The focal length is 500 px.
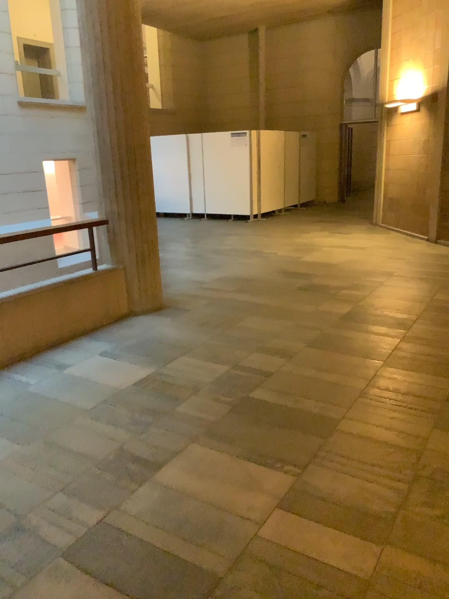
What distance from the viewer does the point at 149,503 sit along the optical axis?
2164 millimetres

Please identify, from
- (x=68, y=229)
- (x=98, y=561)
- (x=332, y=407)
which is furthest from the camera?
(x=68, y=229)

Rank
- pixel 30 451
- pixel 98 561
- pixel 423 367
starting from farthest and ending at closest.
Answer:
pixel 423 367 → pixel 30 451 → pixel 98 561

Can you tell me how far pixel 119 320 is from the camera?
4.61 metres

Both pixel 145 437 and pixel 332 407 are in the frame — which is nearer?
pixel 145 437

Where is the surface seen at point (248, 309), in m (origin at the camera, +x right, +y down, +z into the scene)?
(0.23, 0.15, 4.76)

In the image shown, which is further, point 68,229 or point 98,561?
point 68,229

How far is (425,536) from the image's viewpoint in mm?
1930

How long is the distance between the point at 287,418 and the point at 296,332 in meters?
1.40

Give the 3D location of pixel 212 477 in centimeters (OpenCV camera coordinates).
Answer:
(-5, 86, 232)

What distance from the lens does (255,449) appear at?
99.8 inches

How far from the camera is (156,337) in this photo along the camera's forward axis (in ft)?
13.7

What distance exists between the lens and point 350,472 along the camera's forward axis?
232 cm

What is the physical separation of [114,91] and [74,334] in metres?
2.10

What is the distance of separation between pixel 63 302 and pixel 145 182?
135 cm

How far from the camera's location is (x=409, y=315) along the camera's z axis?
4.45 metres

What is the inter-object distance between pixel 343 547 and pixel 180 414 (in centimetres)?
128

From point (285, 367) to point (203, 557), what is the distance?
5.82 ft

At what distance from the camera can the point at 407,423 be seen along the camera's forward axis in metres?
2.71

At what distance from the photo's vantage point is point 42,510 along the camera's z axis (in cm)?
214

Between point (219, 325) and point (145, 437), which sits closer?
point (145, 437)

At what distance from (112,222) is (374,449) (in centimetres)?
309

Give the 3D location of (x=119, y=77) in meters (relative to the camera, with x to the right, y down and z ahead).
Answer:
(-0.89, -1.83, 4.23)
